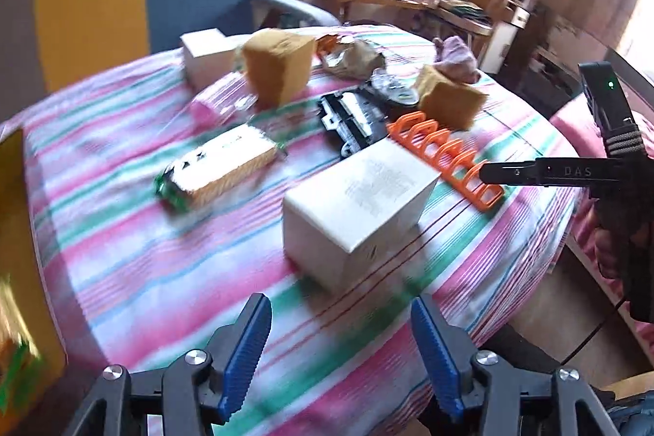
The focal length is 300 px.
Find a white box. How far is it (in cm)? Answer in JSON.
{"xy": [350, 214], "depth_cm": 15.5}
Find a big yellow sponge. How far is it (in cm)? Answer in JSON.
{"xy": [277, 58], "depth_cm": 25.4}
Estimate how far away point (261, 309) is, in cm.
10.6
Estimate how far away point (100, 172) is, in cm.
20.5
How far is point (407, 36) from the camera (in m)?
0.584
